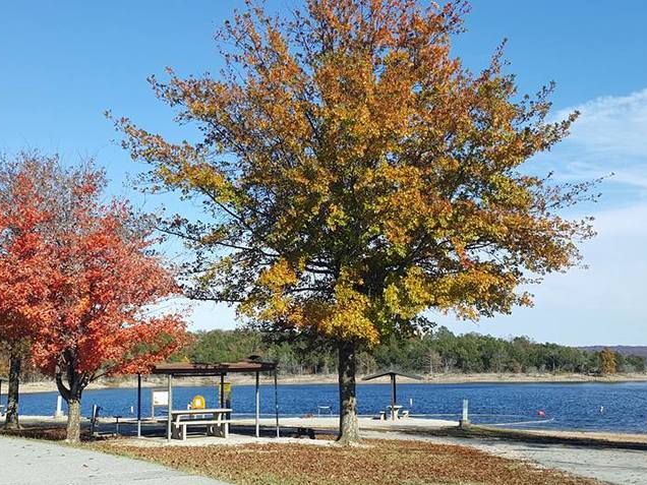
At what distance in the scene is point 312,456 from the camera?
58.3ft

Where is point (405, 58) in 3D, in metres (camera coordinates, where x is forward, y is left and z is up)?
(19.96, -2.30, 5.16)

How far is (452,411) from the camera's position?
2552 inches

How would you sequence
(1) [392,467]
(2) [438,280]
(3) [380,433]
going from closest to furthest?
(1) [392,467] < (2) [438,280] < (3) [380,433]

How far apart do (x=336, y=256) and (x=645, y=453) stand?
35.4ft

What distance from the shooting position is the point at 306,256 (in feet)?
65.9

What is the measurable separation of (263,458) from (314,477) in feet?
11.6

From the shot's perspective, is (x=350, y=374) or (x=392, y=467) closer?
(x=392, y=467)

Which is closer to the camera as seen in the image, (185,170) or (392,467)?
(392,467)

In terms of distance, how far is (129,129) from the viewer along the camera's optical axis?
20.9 metres

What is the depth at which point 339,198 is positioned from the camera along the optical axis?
18874 mm

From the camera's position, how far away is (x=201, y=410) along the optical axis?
75.2ft

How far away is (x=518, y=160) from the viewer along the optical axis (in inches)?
751

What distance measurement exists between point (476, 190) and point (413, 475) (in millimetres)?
8493

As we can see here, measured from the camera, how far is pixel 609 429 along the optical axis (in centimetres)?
4441

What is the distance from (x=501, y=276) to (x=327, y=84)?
23.8 feet

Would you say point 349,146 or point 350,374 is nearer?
point 349,146

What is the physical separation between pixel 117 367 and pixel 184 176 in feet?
20.4

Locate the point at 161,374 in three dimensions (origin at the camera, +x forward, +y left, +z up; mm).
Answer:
(23818, 5412, -4412)

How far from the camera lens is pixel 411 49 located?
21.4 metres

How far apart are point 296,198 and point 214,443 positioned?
805cm

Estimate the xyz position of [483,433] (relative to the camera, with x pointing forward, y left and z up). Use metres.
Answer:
(29.51, -6.64, -7.92)

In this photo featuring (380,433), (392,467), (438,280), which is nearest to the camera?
(392,467)
